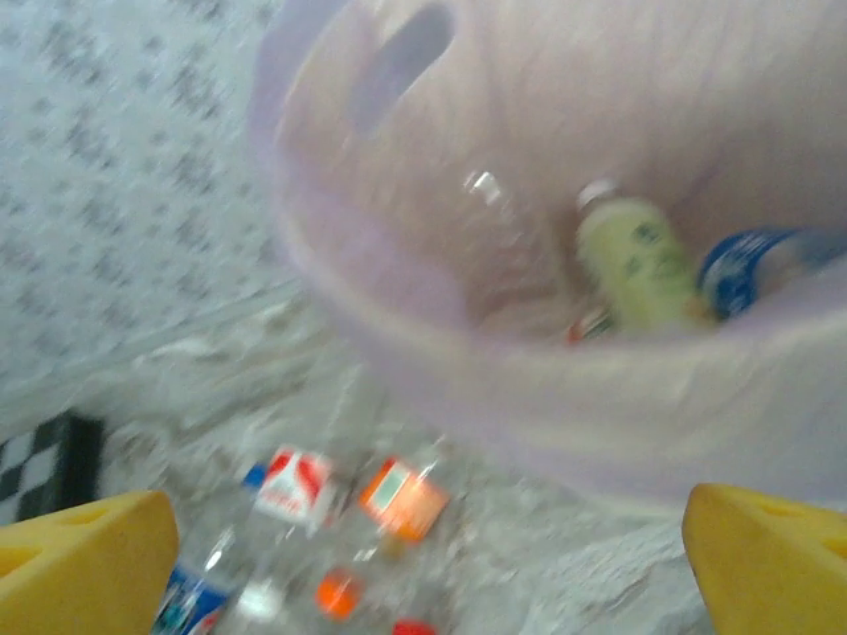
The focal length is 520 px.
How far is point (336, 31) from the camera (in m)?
0.237
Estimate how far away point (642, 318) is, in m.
0.300
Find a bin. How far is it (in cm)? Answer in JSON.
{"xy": [530, 371], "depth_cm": 12.0}
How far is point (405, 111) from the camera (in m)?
0.283
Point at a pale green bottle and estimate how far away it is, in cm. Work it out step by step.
Position in the image: (635, 265)
Edge pixels: (597, 284), (679, 241)
Size in pixels = √((679 - 597)² + (284 - 241)²) = 93 px
Actual size ≈ 5.6 cm
Depth = focal length · actual size / size in pixels = 520 · 5.6 / 93 = 31.3 cm
